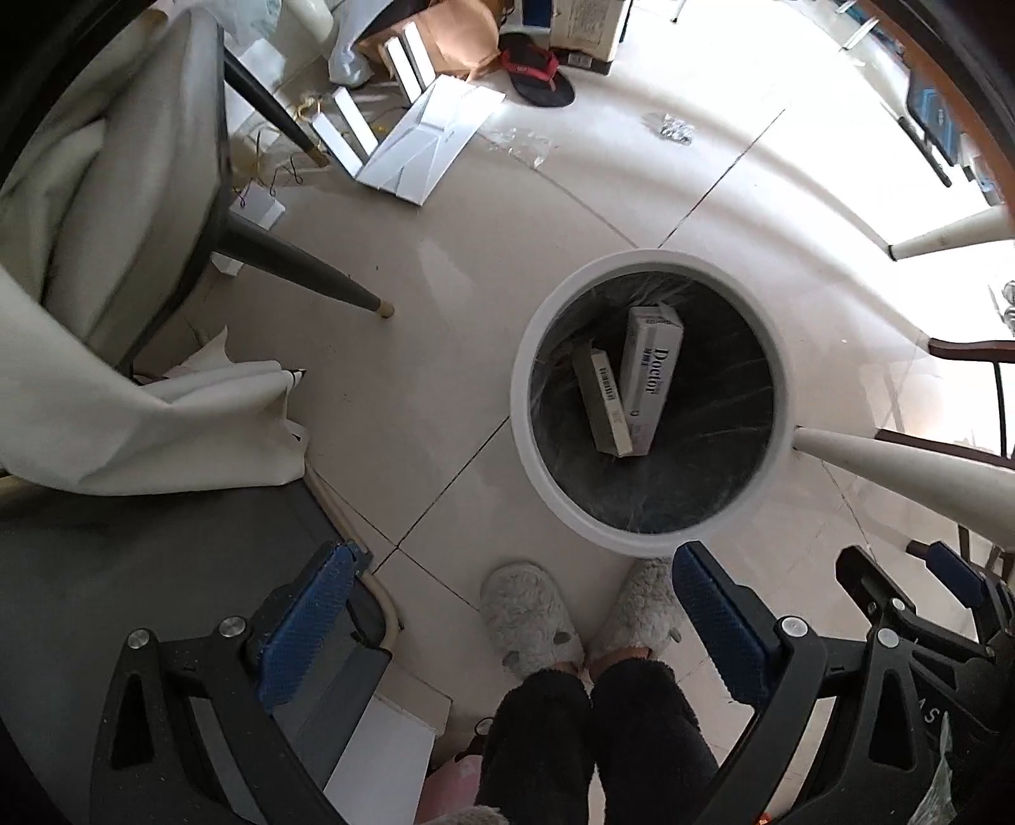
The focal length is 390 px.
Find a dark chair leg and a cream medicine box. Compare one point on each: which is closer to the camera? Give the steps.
Dark chair leg: pixel (299, 273), depth ≈ 28.5 cm
Cream medicine box: pixel (603, 403), depth ≈ 42.2 cm
Compare the depths: 28.5 < 42.2
Closer to the camera: dark chair leg
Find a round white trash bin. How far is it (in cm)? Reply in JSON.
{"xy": [524, 356], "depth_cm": 28.1}
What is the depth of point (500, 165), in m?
0.512
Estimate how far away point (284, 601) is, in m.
0.071
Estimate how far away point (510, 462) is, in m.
0.561
